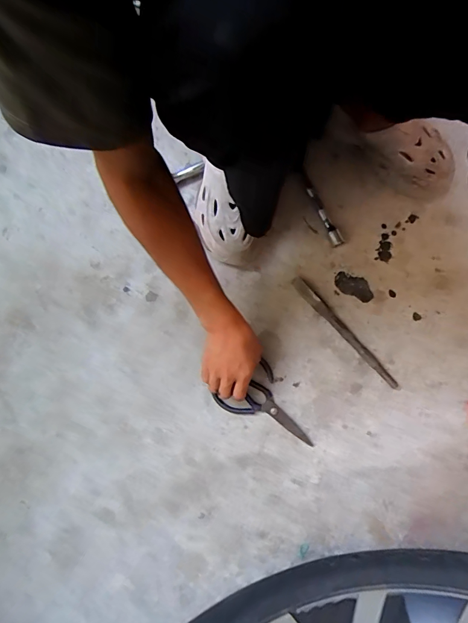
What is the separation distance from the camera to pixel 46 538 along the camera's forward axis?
600mm

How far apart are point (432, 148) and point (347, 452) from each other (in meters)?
0.532

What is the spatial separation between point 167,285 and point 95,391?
0.707ft

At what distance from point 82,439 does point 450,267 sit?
2.293 ft

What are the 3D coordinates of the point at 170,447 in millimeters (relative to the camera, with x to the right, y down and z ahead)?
(-106, 228, 625)

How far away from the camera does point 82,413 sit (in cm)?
61.7

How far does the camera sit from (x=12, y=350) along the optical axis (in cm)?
65.9

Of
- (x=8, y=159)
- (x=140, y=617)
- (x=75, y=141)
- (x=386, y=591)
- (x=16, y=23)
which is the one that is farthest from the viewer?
(x=8, y=159)

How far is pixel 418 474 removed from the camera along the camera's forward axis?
0.613m

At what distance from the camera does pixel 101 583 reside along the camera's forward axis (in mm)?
588

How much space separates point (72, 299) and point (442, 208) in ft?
2.238

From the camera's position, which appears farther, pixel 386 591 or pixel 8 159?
pixel 8 159

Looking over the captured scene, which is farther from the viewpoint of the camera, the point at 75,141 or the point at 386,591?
the point at 386,591

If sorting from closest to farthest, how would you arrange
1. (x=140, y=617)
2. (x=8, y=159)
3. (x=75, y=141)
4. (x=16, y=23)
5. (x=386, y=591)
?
1. (x=16, y=23)
2. (x=75, y=141)
3. (x=386, y=591)
4. (x=140, y=617)
5. (x=8, y=159)

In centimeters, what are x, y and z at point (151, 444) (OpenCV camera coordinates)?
(-13.8, 22.4, 62.4)

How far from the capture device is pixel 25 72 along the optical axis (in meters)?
0.260

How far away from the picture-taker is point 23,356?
66.0 centimetres

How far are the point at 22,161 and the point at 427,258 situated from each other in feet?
2.559

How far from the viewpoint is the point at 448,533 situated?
1.956 ft

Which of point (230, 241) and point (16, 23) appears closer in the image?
point (16, 23)

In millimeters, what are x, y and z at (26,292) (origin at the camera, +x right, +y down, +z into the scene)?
(-362, -33, 651)

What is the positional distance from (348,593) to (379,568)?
56 millimetres

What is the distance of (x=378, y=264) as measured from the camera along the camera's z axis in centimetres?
66.5
